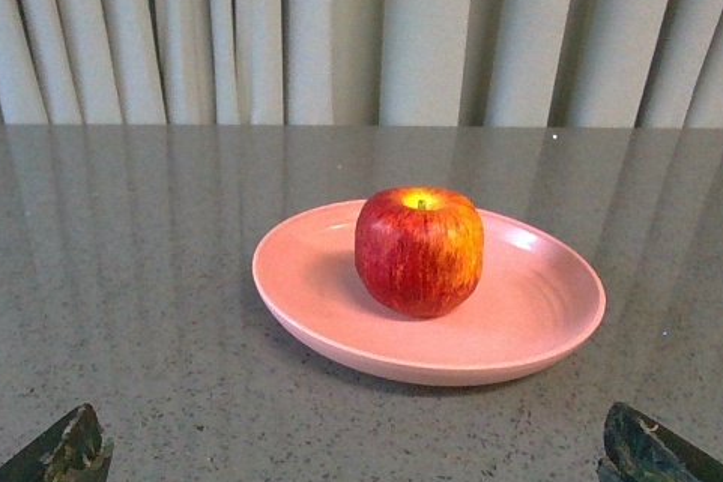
| range to the apple (inches) | 11.7 |
| the apple breadth (inches) | 2.6 |
